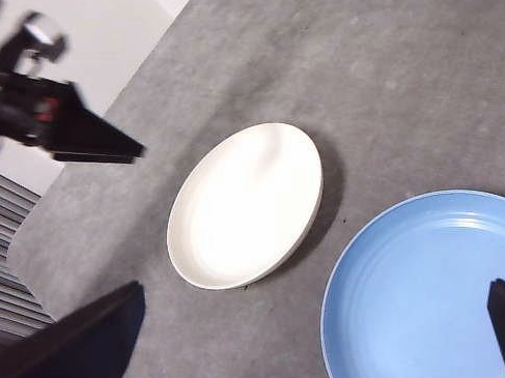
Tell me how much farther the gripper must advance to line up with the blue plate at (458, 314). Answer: It's 19.2 cm.
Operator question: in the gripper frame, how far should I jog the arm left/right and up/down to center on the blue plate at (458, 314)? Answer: The sideways and vertical offset from the gripper's axis to the blue plate at (458, 314) is 10.8 cm right and 15.0 cm down.
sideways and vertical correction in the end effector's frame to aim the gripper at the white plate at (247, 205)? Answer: To line the gripper up with the white plate at (247, 205) in its own frame, it should move 7.8 cm left and 14.3 cm down.
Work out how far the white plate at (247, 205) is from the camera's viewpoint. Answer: The camera is 52.7 cm from the white plate at (247, 205).
